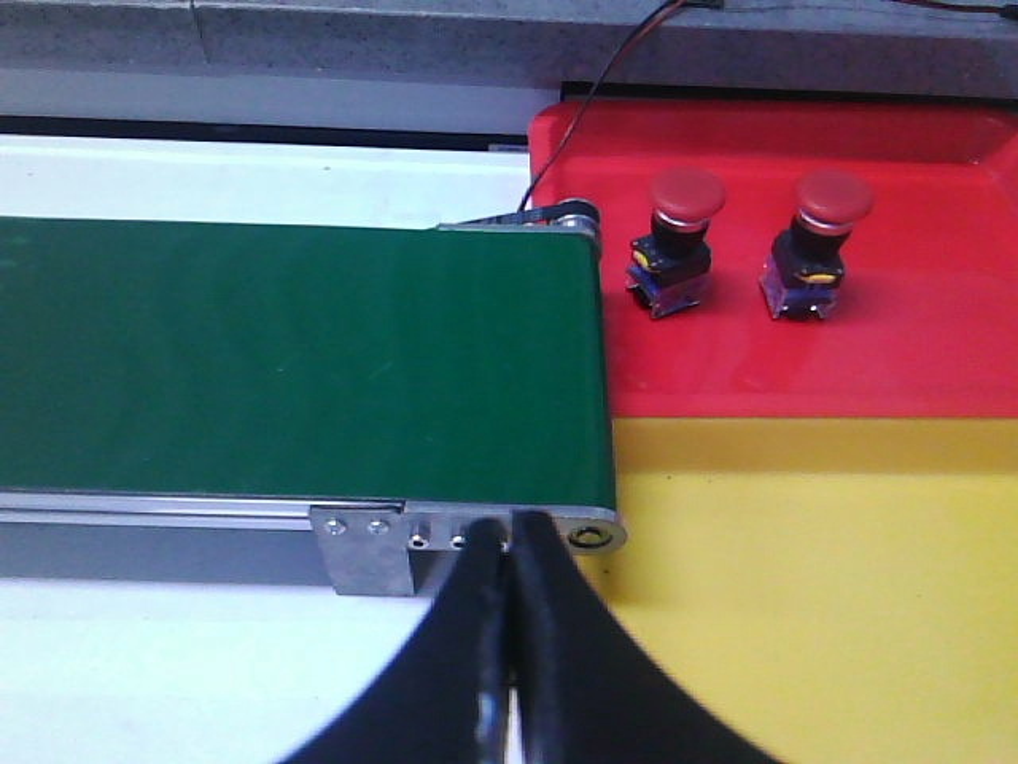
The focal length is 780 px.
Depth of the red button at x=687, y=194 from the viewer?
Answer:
38.0 cm.
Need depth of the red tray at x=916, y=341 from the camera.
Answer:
42.2 cm.
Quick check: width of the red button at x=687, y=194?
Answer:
3.5 cm.
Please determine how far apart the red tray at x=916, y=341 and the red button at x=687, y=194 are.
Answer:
15.5 cm.
